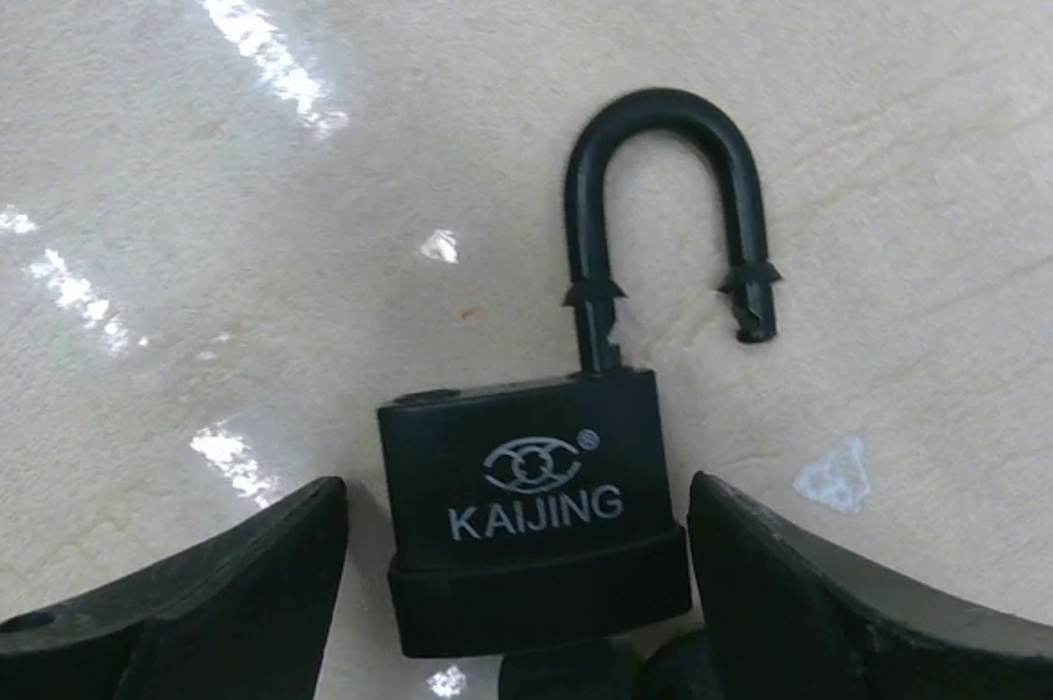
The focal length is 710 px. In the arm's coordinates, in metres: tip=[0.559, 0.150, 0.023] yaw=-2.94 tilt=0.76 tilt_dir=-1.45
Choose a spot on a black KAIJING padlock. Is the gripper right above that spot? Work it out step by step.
Black KAIJING padlock: pixel (539, 536)
Spot straight below the gripper: (513, 489)
Gap right in the picture ~ 0.004 m
Gap up in the picture ~ -0.005 m
Picture right, in the arm's axes = (cos(yaw), sin(yaw)) = (cos(-2.94), sin(-2.94)) = (-0.980, -0.200)
Picture up, in the arm's axes = (-sin(yaw), cos(yaw)) = (0.200, -0.980)
Move = gap right * picture right + gap up * picture up = 0.004 * (-0.980, -0.200) + (-0.005) * (0.200, -0.980) = (-0.005, 0.004) m
Goal = tip + move = (0.559, 0.150) + (-0.005, 0.004) = (0.554, 0.154) m
Distance to move = sqrt((-0.005)**2 + 0.004**2) = 0.006 m
Lined up (within 0.02 m)? 0.006 < 0.02, so yes
